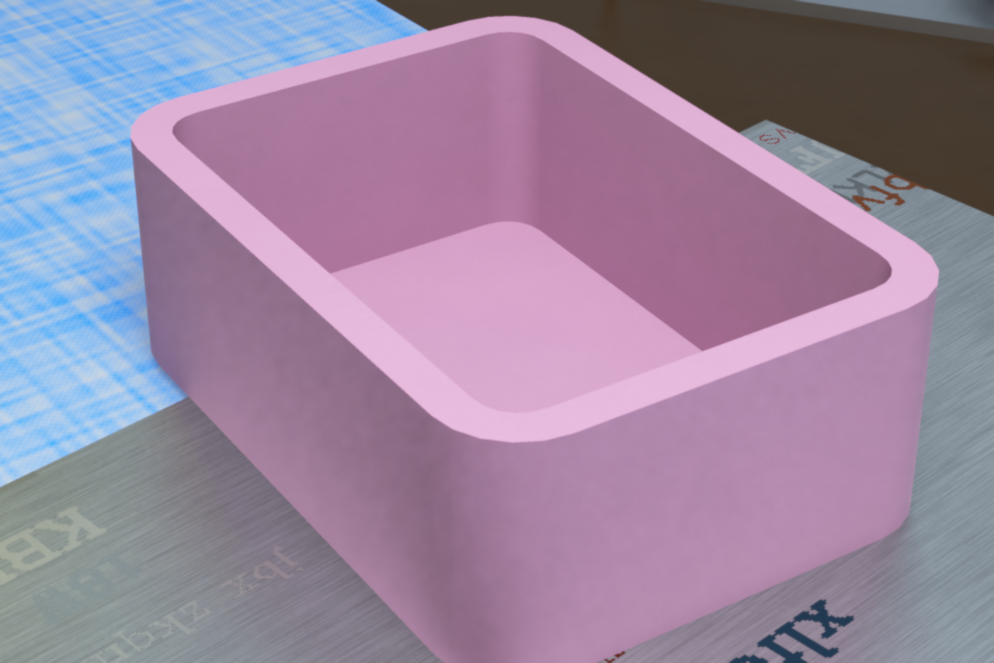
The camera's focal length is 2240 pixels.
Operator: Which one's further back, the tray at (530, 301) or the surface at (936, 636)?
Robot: tray at (530, 301)
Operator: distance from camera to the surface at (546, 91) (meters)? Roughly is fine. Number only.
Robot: 0.47
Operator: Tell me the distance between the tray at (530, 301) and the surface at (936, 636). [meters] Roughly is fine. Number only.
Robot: 0.12
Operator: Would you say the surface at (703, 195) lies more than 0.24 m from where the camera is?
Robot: yes
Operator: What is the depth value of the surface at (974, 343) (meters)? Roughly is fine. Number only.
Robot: 0.45
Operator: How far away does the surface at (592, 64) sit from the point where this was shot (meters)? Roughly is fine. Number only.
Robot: 0.45
